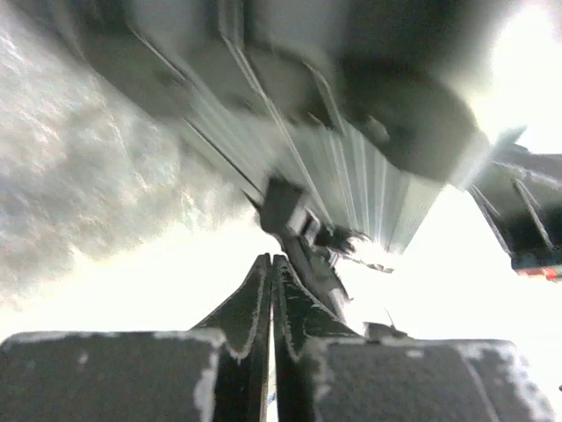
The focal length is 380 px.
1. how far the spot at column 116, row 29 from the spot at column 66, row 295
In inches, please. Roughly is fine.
Roughly 3 inches in a straight line.
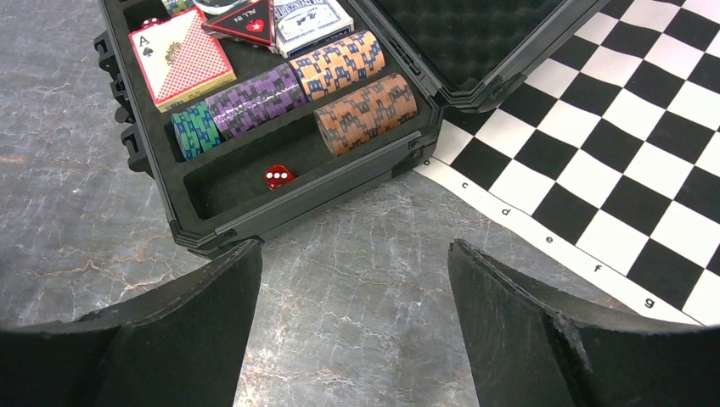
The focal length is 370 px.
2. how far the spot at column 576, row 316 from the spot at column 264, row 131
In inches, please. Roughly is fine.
Roughly 9 inches in a straight line.
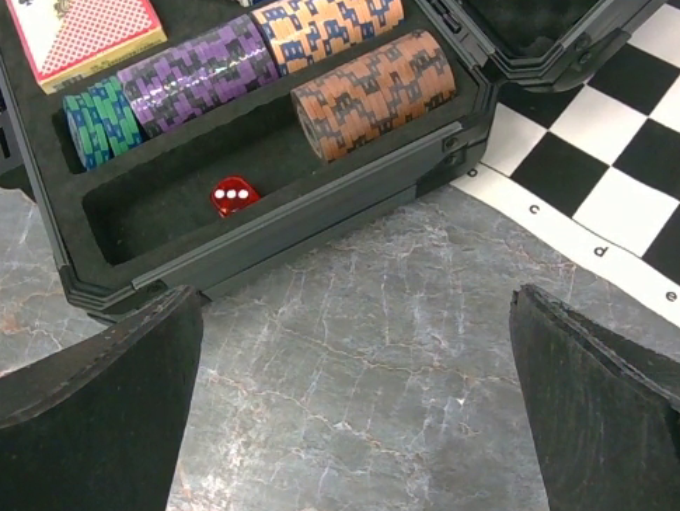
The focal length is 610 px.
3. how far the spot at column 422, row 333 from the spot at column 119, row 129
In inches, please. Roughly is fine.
Roughly 7 inches in a straight line.
